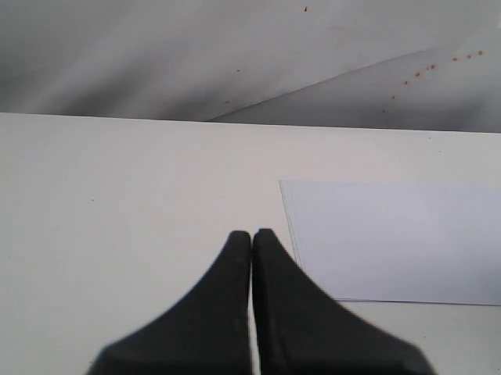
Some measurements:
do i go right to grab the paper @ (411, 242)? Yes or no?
yes
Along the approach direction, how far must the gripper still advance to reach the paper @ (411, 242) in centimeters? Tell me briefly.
28.7 cm more.
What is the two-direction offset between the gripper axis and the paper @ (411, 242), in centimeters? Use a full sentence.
It's 18.4 cm to the right and 16.2 cm down in the gripper's frame.
